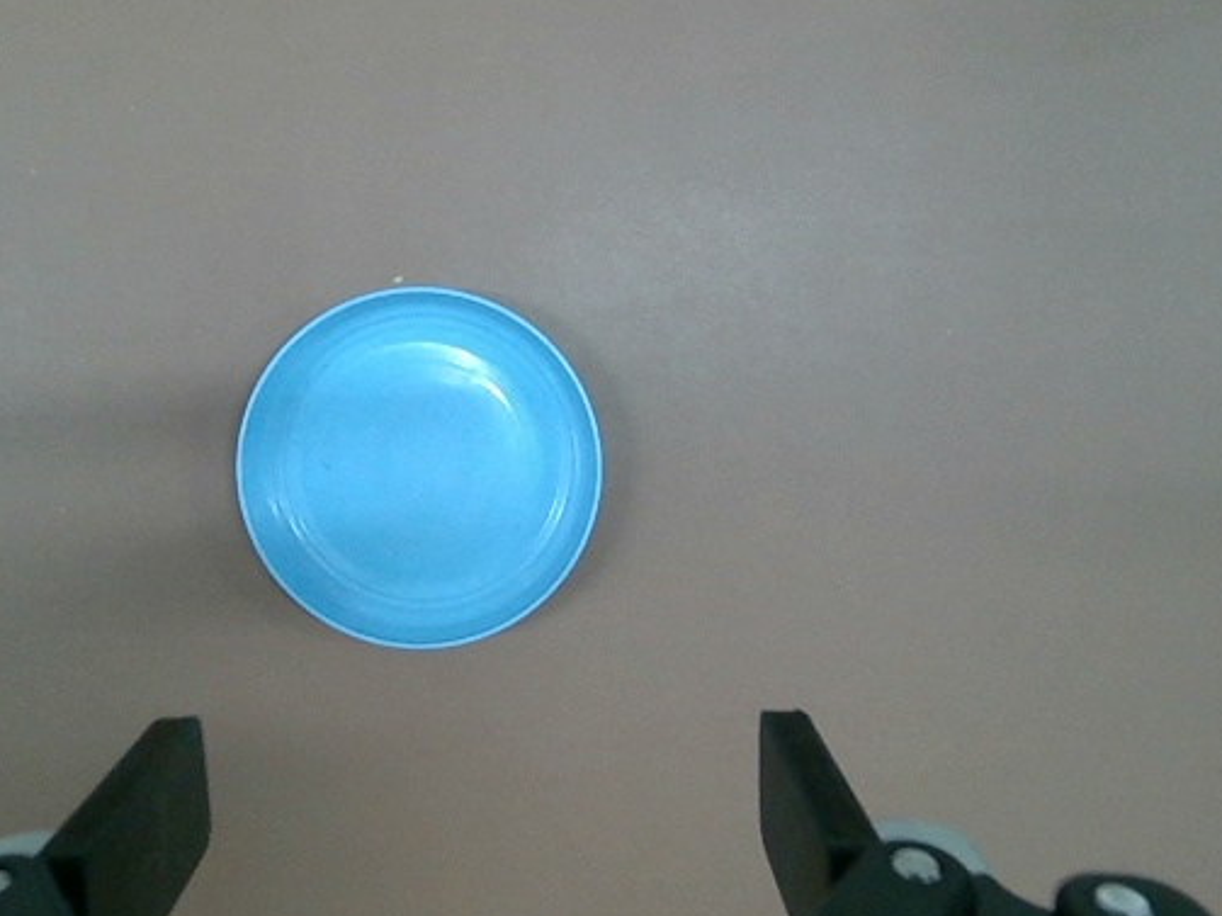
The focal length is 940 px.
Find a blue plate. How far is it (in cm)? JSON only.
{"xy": [419, 443], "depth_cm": 52.4}
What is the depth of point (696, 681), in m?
0.541
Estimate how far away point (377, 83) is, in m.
0.518
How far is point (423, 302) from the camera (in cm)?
51.0
